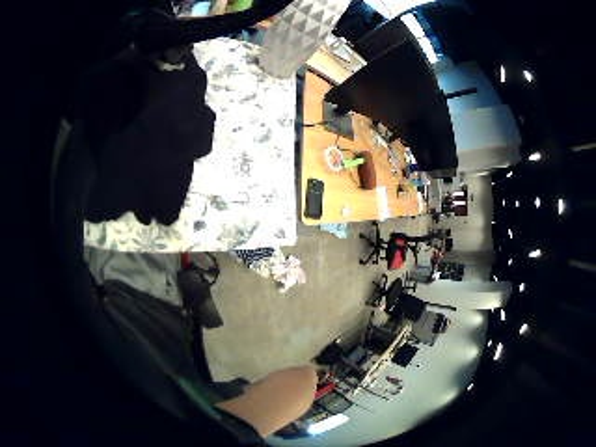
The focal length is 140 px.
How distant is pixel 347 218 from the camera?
0.701 m

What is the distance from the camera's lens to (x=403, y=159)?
1178 mm

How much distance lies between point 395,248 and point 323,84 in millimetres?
1771

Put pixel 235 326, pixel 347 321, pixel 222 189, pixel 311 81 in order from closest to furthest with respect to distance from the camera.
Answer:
pixel 222 189, pixel 311 81, pixel 235 326, pixel 347 321

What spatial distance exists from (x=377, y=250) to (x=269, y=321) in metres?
1.648

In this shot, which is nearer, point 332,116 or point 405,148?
point 332,116

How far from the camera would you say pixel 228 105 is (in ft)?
1.186

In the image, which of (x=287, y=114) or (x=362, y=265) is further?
(x=362, y=265)

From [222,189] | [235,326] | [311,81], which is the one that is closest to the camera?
[222,189]

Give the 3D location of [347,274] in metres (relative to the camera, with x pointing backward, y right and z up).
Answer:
(-1.676, 0.594, -0.911)

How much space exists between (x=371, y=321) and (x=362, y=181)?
277.3cm

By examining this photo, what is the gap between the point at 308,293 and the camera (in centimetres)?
137.2

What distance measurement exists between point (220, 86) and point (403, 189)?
1.398 meters

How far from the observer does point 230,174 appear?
36.8 centimetres

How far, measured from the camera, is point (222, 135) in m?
0.356

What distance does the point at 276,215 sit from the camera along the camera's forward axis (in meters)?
0.434

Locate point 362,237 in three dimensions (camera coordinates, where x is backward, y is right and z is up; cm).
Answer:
(-180.2, 81.8, -45.2)

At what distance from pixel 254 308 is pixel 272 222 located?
115.6 centimetres

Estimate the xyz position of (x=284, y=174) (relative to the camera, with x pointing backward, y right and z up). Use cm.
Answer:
(-45.4, -5.4, 9.5)

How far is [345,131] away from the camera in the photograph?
72.3cm

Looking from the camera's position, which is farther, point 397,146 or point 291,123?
point 397,146

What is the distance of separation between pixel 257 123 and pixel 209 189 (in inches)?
9.84

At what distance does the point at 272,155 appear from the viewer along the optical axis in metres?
0.435
